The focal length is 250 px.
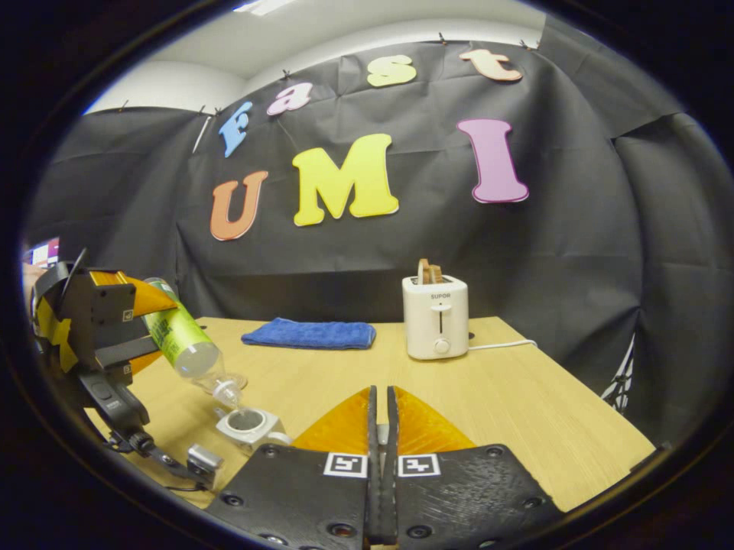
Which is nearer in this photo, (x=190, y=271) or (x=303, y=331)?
(x=303, y=331)

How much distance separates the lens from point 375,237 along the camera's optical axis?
74.4 centimetres

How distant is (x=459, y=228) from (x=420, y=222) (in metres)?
0.11

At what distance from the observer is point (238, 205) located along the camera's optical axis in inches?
37.32

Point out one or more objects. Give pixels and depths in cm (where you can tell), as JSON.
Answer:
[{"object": "open teapot", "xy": [248, 425], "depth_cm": 20.4}, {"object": "bottle", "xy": [189, 344]}]

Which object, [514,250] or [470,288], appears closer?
[514,250]

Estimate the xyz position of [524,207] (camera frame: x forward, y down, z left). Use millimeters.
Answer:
(579, -226, -429)

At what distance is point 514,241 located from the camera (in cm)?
61.3

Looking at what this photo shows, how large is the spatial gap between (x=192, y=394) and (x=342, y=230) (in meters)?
0.66

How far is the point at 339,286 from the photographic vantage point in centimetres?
80.2

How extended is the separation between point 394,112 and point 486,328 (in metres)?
0.85

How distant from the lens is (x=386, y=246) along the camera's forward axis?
0.73 meters

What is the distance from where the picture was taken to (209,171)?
3.457 feet

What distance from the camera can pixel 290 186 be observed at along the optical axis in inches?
33.38

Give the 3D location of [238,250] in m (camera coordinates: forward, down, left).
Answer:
(0.934, -0.128, 0.528)

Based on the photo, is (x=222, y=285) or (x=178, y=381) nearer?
(x=178, y=381)

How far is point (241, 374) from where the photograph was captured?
1.431 ft

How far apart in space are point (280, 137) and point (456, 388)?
1143 mm
